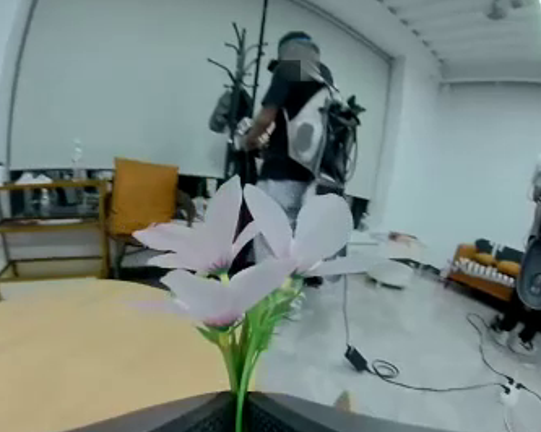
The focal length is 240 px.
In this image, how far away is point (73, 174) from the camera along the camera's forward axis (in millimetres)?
1001

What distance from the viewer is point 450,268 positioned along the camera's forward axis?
7.962 ft

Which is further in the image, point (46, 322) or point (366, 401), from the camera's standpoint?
point (366, 401)

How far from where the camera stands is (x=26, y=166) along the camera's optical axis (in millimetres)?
1168

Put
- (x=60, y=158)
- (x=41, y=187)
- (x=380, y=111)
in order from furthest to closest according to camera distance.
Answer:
1. (x=380, y=111)
2. (x=60, y=158)
3. (x=41, y=187)

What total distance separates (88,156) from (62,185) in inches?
20.74

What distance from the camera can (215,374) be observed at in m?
0.256

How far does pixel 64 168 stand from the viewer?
1.306 metres

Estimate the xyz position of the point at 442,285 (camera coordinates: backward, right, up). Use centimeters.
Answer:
(-264.7, 212.5, -73.7)

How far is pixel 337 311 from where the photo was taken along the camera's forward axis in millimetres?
1537

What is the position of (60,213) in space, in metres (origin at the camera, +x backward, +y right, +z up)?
(-1.321, -1.385, 0.087)

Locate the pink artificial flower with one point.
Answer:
[233, 293]

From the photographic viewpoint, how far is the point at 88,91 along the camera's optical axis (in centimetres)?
132.9

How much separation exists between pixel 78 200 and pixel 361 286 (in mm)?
2347

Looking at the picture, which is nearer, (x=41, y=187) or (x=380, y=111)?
(x=41, y=187)

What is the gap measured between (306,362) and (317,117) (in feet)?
3.391

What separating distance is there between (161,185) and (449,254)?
3488mm

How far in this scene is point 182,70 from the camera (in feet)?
5.388
